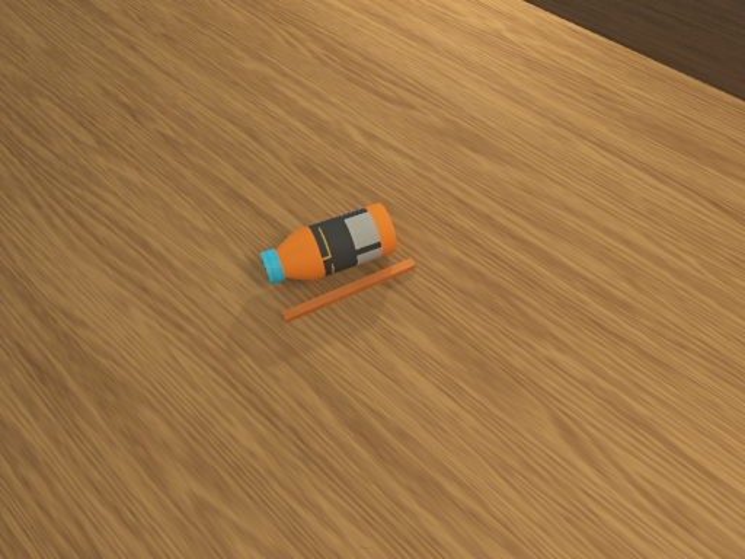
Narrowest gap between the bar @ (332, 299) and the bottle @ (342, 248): 1.1 cm
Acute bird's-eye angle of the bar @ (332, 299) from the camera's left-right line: 27°
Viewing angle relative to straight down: 32°
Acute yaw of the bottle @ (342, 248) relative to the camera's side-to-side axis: 23°
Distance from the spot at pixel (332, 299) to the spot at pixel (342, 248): 4.8 cm
